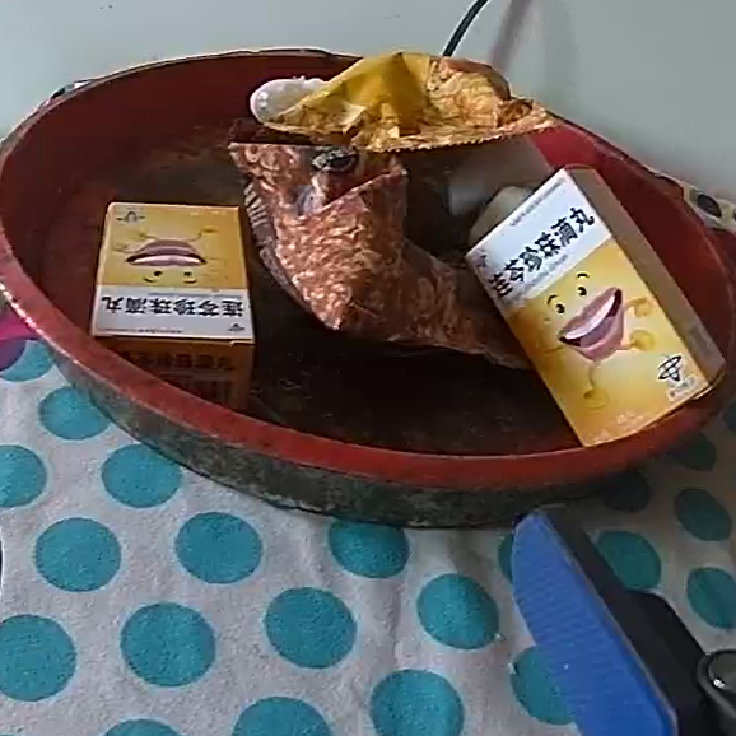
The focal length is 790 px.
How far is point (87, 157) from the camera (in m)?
0.383
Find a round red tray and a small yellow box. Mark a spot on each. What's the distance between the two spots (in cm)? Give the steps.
Round red tray: pixel (475, 415), depth ~ 26.8 cm
Small yellow box: pixel (172, 306), depth ~ 25.3 cm
Gap in the image plane ~ 11.2 cm
Depth gap = 26.8 - 25.3 = 1.5 cm
Distance = sqrt(gap in the image plane**2 + depth gap**2) = sqrt(11.2**2 + 1.5**2) = 11.3 cm
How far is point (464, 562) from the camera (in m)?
0.217
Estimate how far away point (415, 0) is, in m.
0.489
